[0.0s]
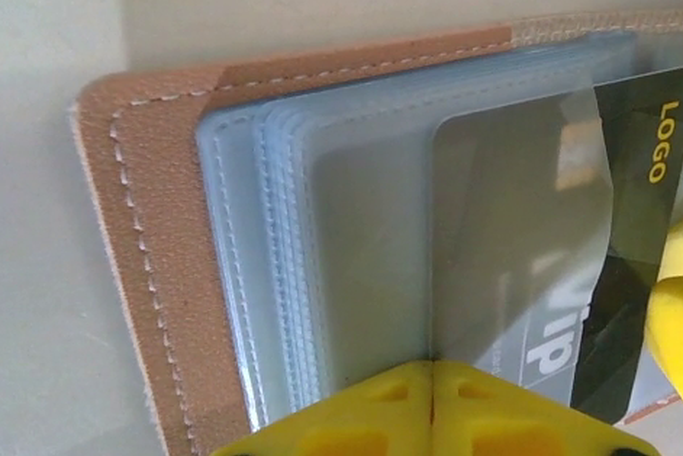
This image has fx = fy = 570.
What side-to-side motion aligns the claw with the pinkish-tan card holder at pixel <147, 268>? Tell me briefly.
Should be 3.5 centimeters to the left.
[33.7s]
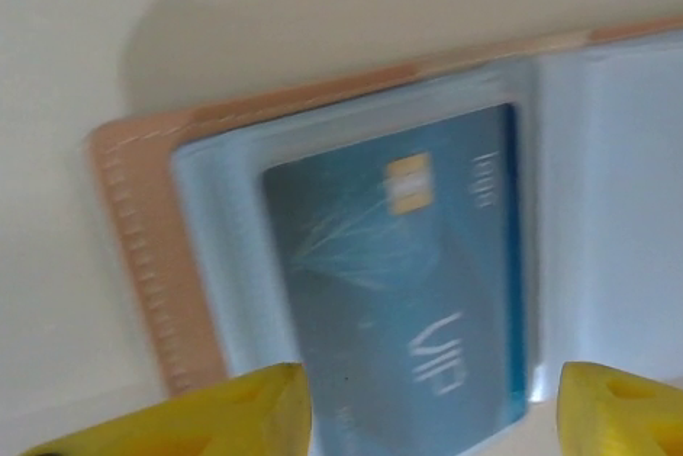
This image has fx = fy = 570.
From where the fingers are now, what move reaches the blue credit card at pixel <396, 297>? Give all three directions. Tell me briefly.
Travel 0.7 centimeters to the left, 0.0 centimeters up and 2.5 centimeters forward.
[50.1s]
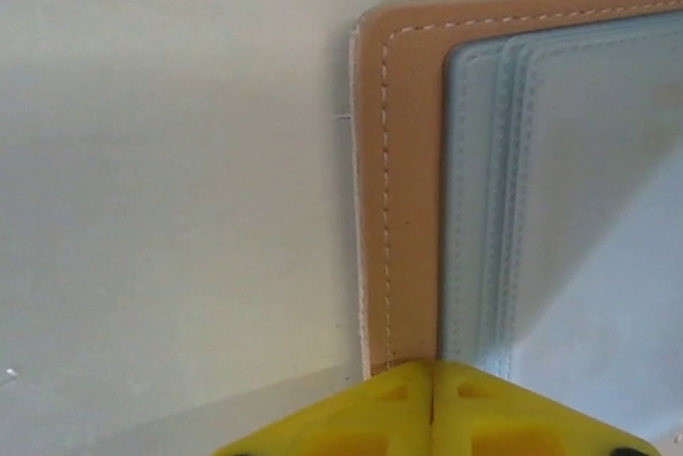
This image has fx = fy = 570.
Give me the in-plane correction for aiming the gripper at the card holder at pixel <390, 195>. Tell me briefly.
You'd go 0.6 centimeters to the left and 3.7 centimeters up.
